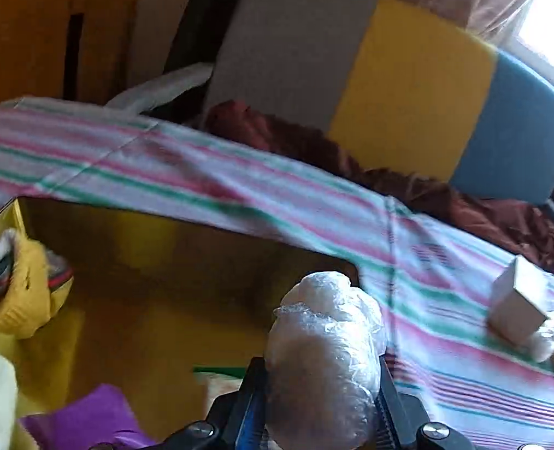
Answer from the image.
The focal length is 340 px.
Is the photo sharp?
No, it looks somewhat soft and blurry.

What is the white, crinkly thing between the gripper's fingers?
A bundle wrapped in white plastic

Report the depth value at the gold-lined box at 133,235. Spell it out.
Nine inches.

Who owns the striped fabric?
The photo can't show who owns it.

